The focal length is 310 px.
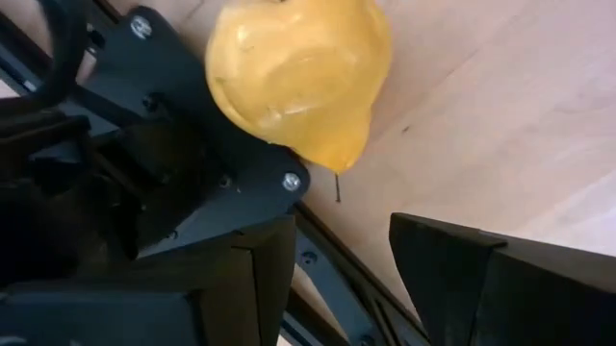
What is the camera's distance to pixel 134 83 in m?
0.140

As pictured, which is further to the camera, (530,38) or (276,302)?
(530,38)

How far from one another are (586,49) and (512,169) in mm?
68

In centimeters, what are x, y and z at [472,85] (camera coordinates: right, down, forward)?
(8.5, -4.8, 16.3)

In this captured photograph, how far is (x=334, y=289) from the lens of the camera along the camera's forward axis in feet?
0.608

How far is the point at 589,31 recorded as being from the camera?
0.150 m

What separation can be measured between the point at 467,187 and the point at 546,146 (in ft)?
0.155

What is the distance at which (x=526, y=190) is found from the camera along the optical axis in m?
0.185

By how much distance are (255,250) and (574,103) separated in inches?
7.45

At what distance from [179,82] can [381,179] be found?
12.1cm

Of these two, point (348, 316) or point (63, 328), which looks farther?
point (348, 316)

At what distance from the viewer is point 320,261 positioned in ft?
0.591

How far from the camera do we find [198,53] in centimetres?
15.9

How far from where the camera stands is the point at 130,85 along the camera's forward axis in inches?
5.54

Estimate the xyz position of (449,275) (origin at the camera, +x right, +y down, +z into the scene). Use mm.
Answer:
(32, 23, 72)

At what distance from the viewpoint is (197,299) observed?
0.037 m
